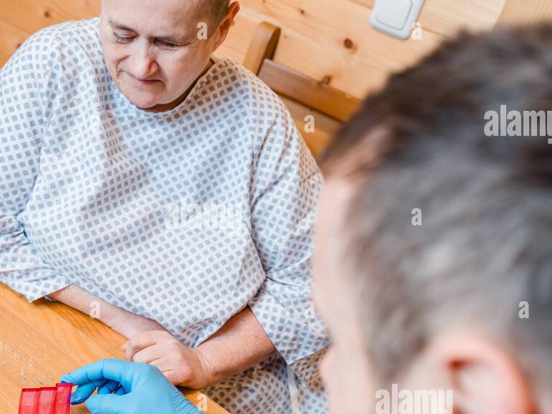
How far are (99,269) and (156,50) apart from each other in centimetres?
40

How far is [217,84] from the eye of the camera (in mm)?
1355

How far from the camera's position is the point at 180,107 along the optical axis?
4.32 ft

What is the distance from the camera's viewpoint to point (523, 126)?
0.40 m

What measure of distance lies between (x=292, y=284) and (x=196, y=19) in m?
0.52

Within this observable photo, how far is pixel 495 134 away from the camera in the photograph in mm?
419

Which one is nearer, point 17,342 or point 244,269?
point 17,342

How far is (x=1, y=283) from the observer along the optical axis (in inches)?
47.3

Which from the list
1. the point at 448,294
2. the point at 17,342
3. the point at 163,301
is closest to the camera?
the point at 448,294

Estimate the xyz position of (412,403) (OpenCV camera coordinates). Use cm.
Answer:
(9, 13, 46)

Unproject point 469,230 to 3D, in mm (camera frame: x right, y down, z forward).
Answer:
(109, 14, 410)

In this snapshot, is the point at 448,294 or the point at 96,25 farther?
the point at 96,25

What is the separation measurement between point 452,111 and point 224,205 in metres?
0.94

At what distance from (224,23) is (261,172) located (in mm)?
284

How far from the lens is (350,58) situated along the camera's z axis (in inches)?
73.7

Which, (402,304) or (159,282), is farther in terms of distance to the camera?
(159,282)

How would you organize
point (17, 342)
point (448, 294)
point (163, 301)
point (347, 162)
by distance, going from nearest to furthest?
point (448, 294)
point (347, 162)
point (17, 342)
point (163, 301)

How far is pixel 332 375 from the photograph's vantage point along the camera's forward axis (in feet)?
1.83

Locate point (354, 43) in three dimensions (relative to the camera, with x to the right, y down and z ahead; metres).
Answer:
(0.20, -0.42, 1.86)

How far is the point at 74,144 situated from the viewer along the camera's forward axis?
4.14ft

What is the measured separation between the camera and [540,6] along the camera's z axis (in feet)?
5.34

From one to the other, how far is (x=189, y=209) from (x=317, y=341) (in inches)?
14.0

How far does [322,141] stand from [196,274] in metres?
0.66
